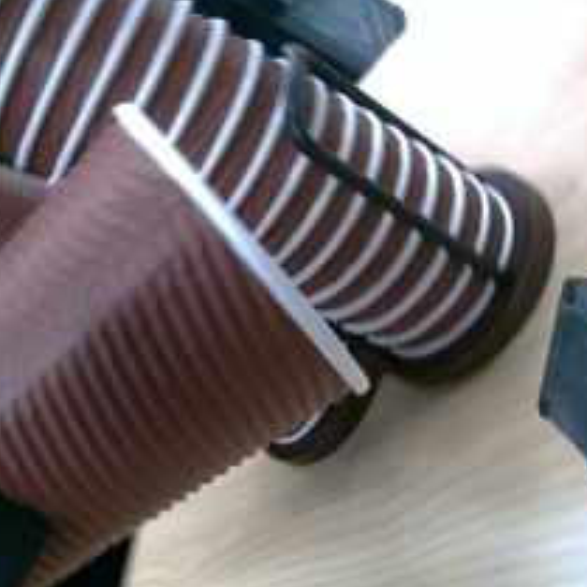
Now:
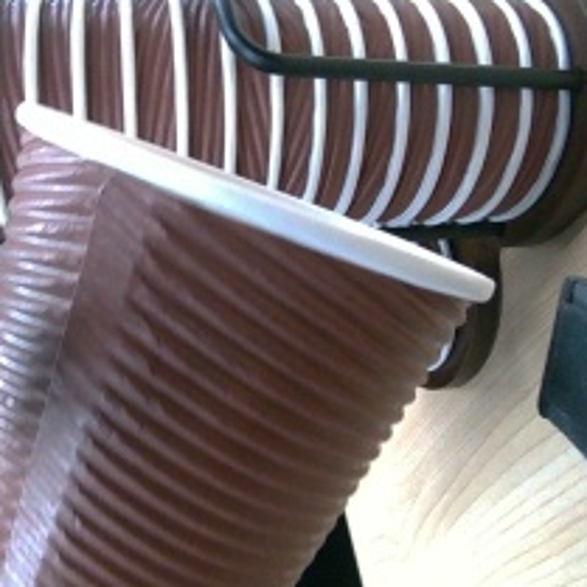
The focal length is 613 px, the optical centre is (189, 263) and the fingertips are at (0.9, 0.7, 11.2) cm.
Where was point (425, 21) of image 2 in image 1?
[428, 177]
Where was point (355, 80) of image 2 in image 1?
[359, 193]
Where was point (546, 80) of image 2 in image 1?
[486, 267]
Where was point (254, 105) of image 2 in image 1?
[276, 170]
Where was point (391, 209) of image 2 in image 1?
[330, 303]
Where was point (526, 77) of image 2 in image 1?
[474, 258]
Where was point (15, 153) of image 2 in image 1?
[72, 104]
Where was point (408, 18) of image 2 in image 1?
[417, 167]
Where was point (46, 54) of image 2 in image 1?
[139, 40]
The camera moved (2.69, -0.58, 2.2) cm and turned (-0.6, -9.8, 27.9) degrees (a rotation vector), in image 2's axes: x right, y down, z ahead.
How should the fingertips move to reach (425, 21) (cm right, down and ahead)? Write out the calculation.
Same point in image 1: (428, 177)
Lens distortion: small
With the camera's turn undone = (428, 177) rotated by (0.6, 9.8, -27.9) degrees = (477, 27)
Disparity in x = 477 − 425 = 52 px
Pixels from centre = 477 − 189 = 288 px
Depth = (focal length × move right − pixels from centre × move ahead) / disparity = (613 × 2.69 − 288 × 2.2) / 52 = (1648.97 − 633.6) / 52 = 1015.37 / 52 = 19.5 cm
Right of the camera = (x − centre x) × depth / focal length = (425 − 189) × 19.5 / 613 = 7.5 cm
Down from the camera = (y − centre y) × depth / focal length = (21 − 263) × 19.5 / 613 = -7.7 cm
From the fingertips = (right, down, depth) − fingertips = (7.5, -7.7, 19.5) − (0.9, 0.7, 11.2) = (6.6, -8.4, 8.3) cm
Would closing now pinch that exact spot? no
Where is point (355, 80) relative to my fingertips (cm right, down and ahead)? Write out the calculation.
Same point in image 1: (359, 193)
Lens distortion: small
With the camera's turn undone = (359, 193) rotated by (0.6, 9.8, -27.9) degrees = (416, 81)
Disparity in x = 416 − 355 = 61 px
Pixels from centre = 416 − 189 = 227 px
Depth = (focal length × move right − pixels from centre × move ahead) / disparity = (613 × 2.69 − 227 × 2.2) / 61 = (1648.97 − 499.4) / 61 = 1149.57 / 61 = 18.8 cm
Right of the camera = (x − centre x) × depth / focal length = (355 − 189) × 18.8 / 613 = 5.1 cm
Down from the camera = (y − centre y) × depth / focal length = (80 − 263) × 18.8 / 613 = -5.6 cm
From the fingertips = (right, down, depth) − fingertips = (5.1, -5.6, 18.8) − (0.9, 0.7, 11.2) = (4.2, -6.3, 7.6) cm
Would closing now pinch that exact spot? no
